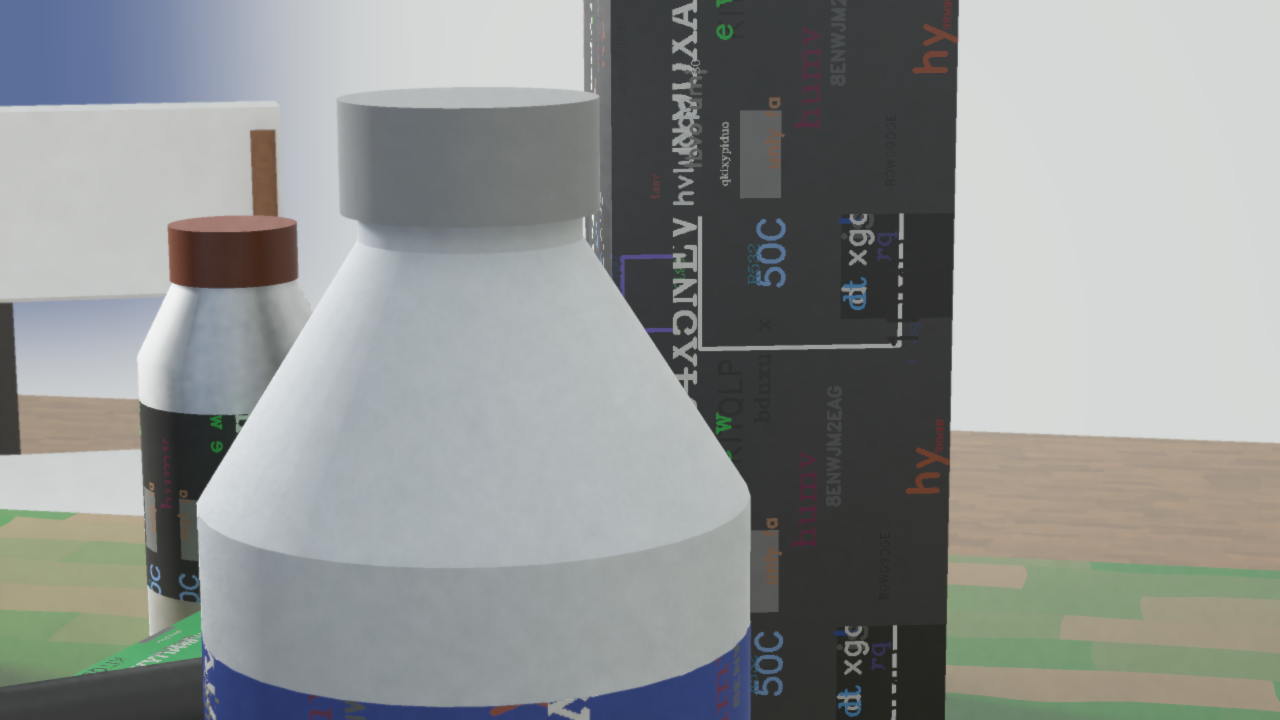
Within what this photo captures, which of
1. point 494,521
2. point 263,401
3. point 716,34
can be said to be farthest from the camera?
point 716,34

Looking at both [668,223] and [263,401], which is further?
[668,223]

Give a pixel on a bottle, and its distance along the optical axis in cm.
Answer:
(474, 457), 26.0 cm

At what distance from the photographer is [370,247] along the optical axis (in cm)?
27.5

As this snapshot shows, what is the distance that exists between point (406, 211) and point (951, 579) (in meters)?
0.39

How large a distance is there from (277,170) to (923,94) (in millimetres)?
2337

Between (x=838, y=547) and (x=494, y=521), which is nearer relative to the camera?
(x=494, y=521)

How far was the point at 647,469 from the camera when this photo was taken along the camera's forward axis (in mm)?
267

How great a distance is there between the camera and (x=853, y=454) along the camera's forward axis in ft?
1.44

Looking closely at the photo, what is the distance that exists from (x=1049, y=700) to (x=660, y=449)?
292 mm

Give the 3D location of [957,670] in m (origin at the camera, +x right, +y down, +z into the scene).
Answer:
(0.073, 0.072, 0.562)

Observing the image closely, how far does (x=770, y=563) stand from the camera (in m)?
0.44

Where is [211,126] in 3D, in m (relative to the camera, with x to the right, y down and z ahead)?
(-0.474, -0.258, 2.693)

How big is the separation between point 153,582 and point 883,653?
8.02 inches

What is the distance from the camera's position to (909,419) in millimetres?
440

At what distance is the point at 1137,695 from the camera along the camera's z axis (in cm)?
54.4

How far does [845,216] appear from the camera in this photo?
43.2 centimetres

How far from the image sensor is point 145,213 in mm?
2697
